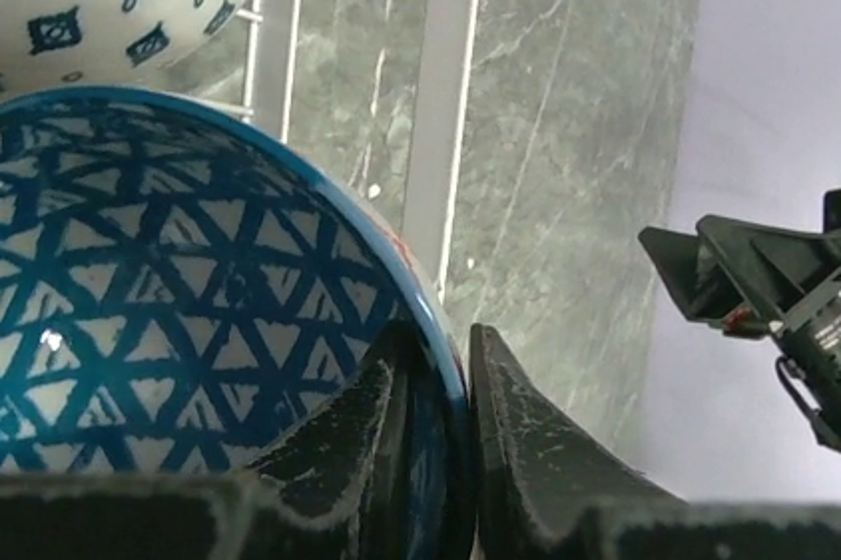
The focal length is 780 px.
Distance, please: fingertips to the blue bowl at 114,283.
0.080 m.
